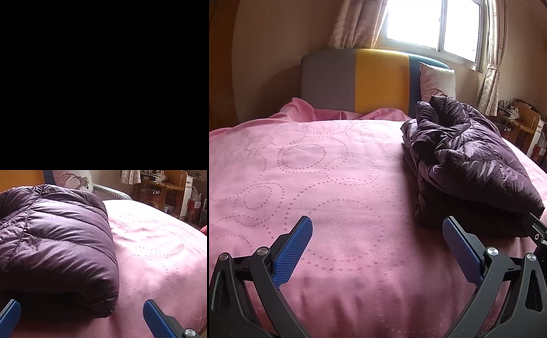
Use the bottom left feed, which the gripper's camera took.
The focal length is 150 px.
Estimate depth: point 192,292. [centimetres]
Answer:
22.2 cm
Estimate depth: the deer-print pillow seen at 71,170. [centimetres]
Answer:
92.3 cm
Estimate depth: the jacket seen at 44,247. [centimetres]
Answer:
12.8 cm
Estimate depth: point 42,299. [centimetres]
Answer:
15.0 cm
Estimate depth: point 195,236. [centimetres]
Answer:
39.2 cm
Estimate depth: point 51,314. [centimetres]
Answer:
15.5 cm
